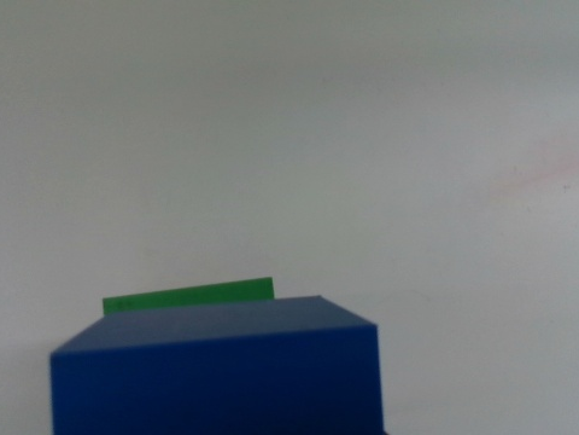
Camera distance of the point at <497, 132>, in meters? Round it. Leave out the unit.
0.26

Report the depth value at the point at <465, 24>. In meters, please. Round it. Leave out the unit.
0.26

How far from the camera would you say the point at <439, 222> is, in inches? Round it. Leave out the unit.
10

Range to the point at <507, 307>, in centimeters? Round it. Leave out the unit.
26

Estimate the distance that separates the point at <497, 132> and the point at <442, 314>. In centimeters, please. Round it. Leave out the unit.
9

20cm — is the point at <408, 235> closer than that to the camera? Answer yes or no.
no

